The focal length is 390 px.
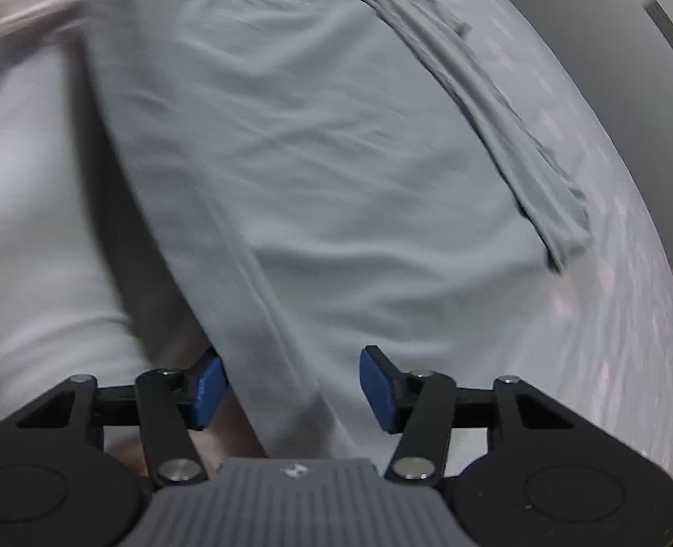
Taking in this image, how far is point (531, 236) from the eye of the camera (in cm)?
35.7

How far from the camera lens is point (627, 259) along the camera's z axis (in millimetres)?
595

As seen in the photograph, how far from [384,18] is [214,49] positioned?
9.25 inches

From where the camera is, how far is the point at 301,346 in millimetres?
197

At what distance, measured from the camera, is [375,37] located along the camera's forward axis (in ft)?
1.14

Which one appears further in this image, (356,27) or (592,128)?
(592,128)

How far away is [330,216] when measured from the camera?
232 millimetres

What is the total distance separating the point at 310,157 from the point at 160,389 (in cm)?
18.7

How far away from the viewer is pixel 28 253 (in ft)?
0.39

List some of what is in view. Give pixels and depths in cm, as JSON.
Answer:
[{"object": "shirt", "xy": [305, 139], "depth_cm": 24.2}]

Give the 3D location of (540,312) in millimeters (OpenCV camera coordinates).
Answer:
(189, 37, 335)

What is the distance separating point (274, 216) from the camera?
21.2 centimetres

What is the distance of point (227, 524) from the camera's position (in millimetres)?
44

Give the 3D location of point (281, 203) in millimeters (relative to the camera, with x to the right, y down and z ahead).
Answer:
(-30, -39, 218)

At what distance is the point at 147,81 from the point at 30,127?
59 mm

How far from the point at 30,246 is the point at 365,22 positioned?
36.8 centimetres

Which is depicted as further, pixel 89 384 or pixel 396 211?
pixel 396 211

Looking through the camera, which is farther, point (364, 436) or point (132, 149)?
point (364, 436)
